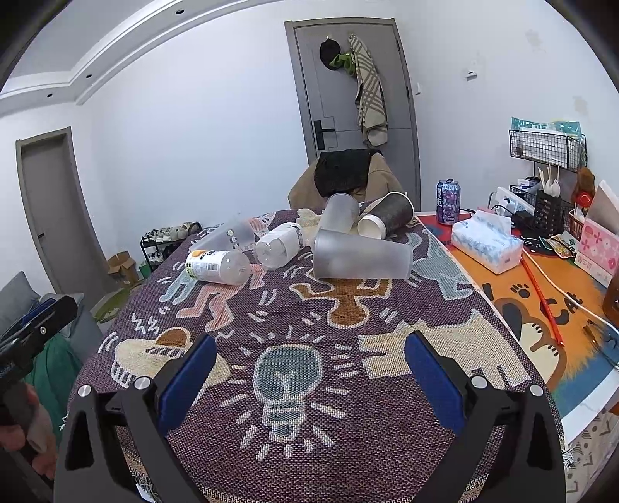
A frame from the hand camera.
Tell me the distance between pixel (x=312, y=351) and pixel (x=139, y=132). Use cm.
243.1 cm.

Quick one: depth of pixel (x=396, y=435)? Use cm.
16.2 cm.

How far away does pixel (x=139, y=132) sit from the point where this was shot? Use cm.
153.0 cm.

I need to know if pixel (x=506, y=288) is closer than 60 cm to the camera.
Yes.

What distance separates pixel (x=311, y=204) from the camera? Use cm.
117.2 cm.

